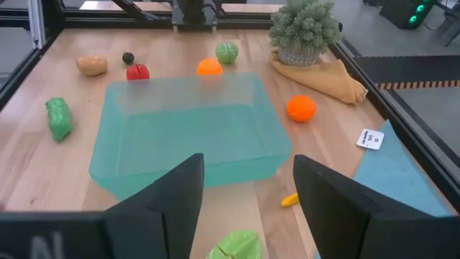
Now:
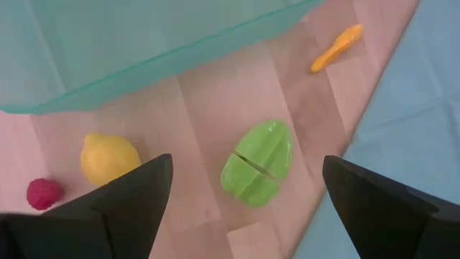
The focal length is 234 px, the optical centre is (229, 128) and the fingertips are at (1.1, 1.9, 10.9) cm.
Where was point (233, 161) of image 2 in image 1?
[214, 251]
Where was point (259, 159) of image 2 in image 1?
[232, 251]
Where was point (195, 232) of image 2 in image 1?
out of view
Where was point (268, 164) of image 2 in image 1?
[239, 256]
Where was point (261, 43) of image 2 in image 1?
[249, 182]
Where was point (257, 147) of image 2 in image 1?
[233, 243]
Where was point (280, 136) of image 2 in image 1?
[251, 239]
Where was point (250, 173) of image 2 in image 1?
out of view
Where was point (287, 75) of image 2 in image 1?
[264, 206]
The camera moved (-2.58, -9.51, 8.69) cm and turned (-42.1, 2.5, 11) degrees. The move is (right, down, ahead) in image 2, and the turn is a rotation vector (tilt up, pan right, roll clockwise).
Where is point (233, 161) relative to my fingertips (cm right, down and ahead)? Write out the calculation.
Same point in image 1: (214, 251)
Lens distortion: small
Corrected for the turn = (214, 251) rotated by (42.1, -2.5, -11) degrees = (211, 71)
Disparity in y = 71 - 161 = -90 px
Pixels from centre = 71 - 128 = -57 px
Depth = (focal length × move down - pixels from centre × move ahead) / disparity = (234 × (-9.51) - (-57) × 8.69) / (-90) = (-2225.34 - (-495.33)) / (-90) = -1730.01 / (-90) = 19.2 cm
Right of the camera = (x - centre x) × depth / focal length = (233 - 229) × 19.2 / 234 = 0.3 cm
Down from the camera = (y - centre y) × depth / focal length = (161 - 128) × 19.2 / 234 = 2.7 cm
From the fingertips = (right, down, depth) - fingertips = (0.3, 2.7, 19.2) - (1.1, 1.9, 10.9) = (-0.8, 0.8, 8.3) cm
Would the fingertips close on that exact spot? no
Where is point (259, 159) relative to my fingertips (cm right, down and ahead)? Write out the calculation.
Same point in image 1: (232, 251)
Lens distortion: small
Corrected for the turn = (232, 251) rotated by (42.1, -2.5, -11) degrees = (227, 67)
Disparity in y = 67 - 159 = -92 px
Pixels from centre = 67 - 128 = -61 px
Depth = (focal length × move down - pixels from centre × move ahead) / disparity = (234 × (-9.51) - (-61) × 8.69) / (-92) = (-2225.34 - (-530.09)) / (-92) = -1695.25 / (-92) = 18.4 cm
Right of the camera = (x - centre x) × depth / focal length = (259 - 229) × 18.4 / 234 = 2.4 cm
Down from the camera = (y - centre y) × depth / focal length = (159 - 128) × 18.4 / 234 = 2.4 cm
From the fingertips = (right, down, depth) - fingertips = (2.4, 2.4, 18.4) - (1.1, 1.9, 10.9) = (1.3, 0.5, 7.5) cm
Would the fingertips close on that exact spot? no
